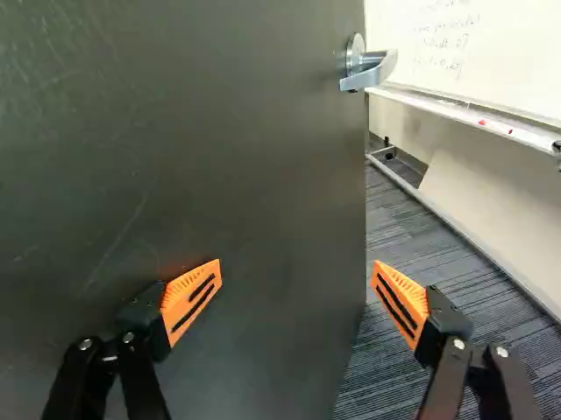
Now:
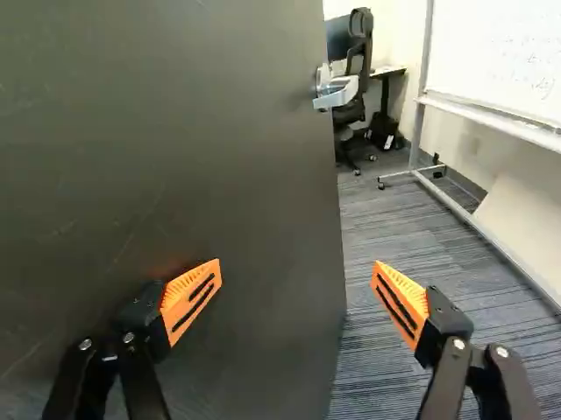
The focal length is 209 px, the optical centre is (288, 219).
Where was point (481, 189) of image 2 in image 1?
[423, 164]
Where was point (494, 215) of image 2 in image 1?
[434, 186]
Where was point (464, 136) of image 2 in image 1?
[406, 119]
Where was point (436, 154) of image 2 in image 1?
[386, 137]
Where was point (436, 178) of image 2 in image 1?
[387, 159]
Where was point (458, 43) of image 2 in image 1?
[387, 33]
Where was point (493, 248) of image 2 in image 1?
[435, 215]
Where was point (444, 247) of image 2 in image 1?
[397, 219]
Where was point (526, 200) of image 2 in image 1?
[457, 170]
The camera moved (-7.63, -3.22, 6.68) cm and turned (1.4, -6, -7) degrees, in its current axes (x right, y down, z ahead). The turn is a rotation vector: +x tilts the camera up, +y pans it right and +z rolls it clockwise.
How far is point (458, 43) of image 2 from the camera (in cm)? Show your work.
Same point in image 1: (387, 33)
Lens distortion: too large to triangulate
Depth by eye ~ 103.8 cm
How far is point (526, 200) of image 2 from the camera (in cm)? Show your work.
Same point in image 1: (457, 170)
Lens distortion: too large to triangulate
Depth by eye ~ 97.8 cm
